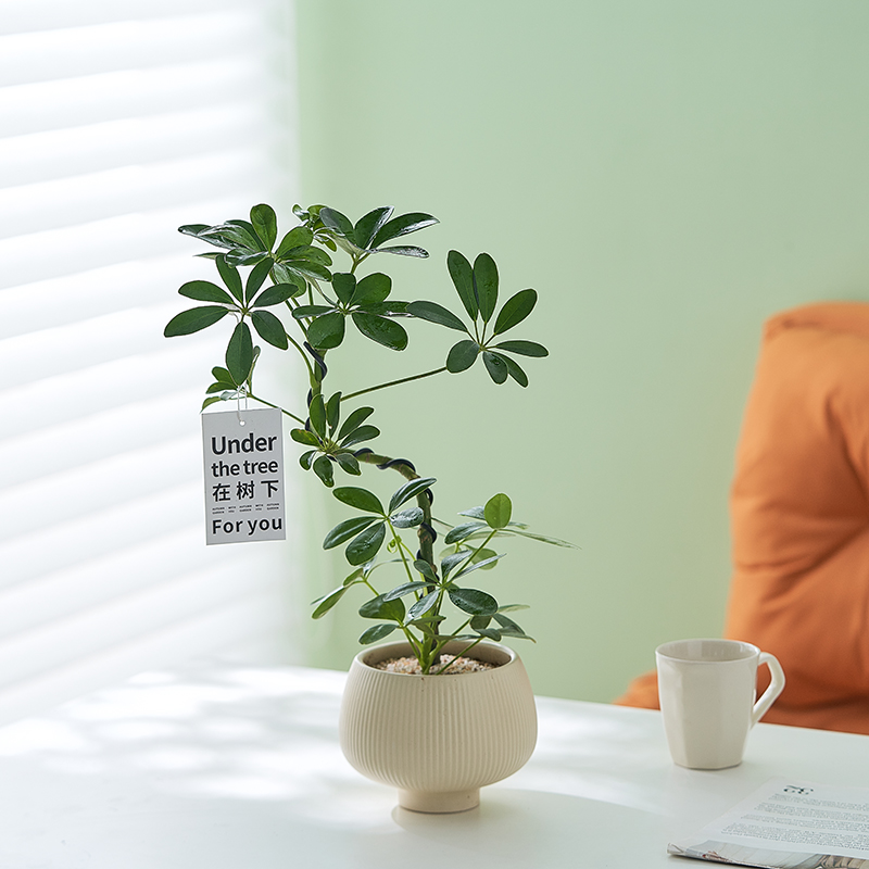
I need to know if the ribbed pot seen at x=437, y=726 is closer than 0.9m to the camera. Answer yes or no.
no
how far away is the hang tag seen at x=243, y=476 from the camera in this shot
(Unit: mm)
The hang tag seen at x=243, y=476 sits about 1439mm away.
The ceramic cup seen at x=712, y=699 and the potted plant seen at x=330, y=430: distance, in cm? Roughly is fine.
I'd say 40cm.
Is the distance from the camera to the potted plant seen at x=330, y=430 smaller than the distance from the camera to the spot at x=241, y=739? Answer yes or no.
yes
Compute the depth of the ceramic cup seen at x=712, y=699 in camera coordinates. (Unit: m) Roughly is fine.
Depth: 1.51m.
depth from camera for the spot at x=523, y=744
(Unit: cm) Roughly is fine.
143cm from the camera.
